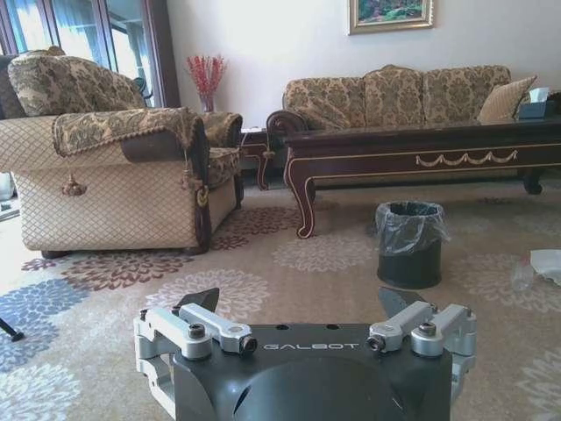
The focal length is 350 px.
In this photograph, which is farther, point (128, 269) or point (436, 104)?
point (436, 104)

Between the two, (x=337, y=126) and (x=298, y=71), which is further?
(x=298, y=71)

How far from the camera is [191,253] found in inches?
64.56

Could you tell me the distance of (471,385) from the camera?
73.6 centimetres

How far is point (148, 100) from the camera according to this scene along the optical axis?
333.4 centimetres

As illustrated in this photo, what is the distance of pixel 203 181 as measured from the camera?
63.09 inches

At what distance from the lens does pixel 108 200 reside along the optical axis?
5.147 ft

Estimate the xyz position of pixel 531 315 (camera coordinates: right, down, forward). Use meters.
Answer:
(0.722, 0.289, 0.991)

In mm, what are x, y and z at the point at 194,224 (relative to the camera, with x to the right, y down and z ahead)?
(-399, 40, 1567)

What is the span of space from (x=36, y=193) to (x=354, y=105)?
8.614ft

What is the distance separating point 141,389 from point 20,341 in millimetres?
509

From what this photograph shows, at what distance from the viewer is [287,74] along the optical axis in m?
3.516

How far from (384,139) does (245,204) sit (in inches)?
49.35

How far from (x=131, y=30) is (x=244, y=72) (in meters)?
1.096

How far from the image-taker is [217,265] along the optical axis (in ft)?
4.938

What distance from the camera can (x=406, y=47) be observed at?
3.354m

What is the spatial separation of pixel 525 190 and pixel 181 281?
2.393 m

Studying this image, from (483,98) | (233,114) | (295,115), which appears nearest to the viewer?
(233,114)

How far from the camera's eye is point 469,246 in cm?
151.1

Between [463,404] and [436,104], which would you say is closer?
[463,404]

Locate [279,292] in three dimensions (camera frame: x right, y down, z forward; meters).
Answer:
(-0.010, 0.276, 1.237)

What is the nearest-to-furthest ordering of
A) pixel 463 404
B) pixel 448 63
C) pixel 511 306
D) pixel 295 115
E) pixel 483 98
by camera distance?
1. pixel 463 404
2. pixel 511 306
3. pixel 295 115
4. pixel 483 98
5. pixel 448 63

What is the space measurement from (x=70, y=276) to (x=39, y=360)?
2.027ft
